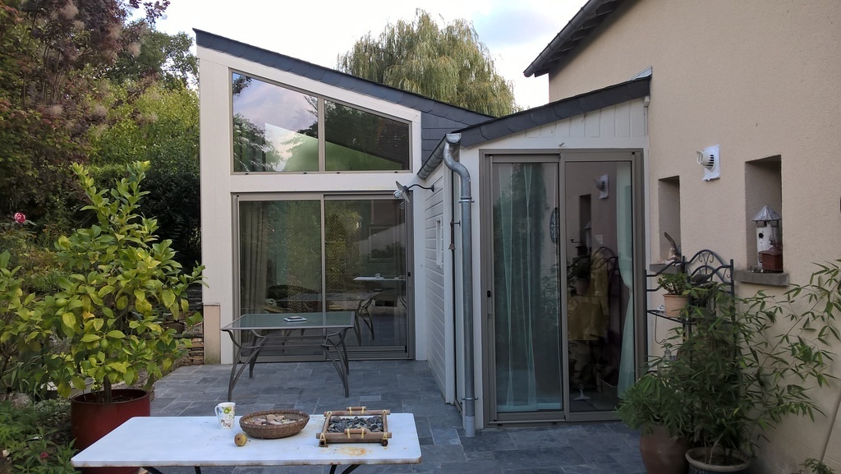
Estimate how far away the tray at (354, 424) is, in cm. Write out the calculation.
Edge pixels: (317, 435), (391, 434)
True size ≈ 31.8 cm
Apparent size = √((391 − 317)² + (435 − 434)²) = 74 px
Focal length ≈ 670 px
Depth = focal length × true size / apparent size = 670 × 31.8 / 74 = 287.9 cm
